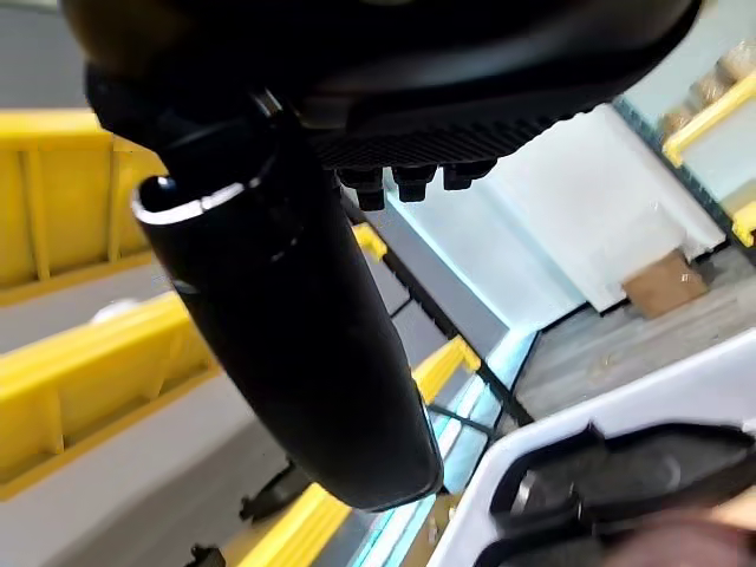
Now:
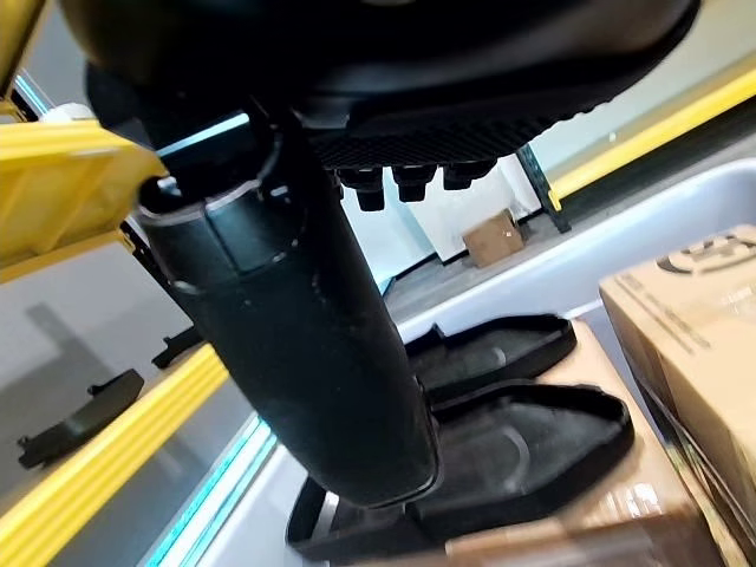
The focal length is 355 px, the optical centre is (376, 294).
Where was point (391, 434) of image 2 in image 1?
on the gripper
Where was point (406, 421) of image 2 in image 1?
on the gripper
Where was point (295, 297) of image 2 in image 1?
on the gripper
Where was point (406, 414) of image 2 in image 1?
on the gripper
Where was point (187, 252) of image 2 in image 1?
on the gripper
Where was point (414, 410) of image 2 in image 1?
on the gripper
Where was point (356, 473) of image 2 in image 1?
on the gripper
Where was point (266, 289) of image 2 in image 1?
on the gripper
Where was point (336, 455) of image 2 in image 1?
on the gripper
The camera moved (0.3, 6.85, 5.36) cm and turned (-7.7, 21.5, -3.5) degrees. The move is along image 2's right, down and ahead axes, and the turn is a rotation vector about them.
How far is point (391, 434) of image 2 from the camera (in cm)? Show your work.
In image 1: it moves with the camera, so can't triangulate
Depth ≈ 6.8 cm
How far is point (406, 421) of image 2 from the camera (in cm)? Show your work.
In image 1: it moves with the camera, so can't triangulate
Depth ≈ 7.0 cm
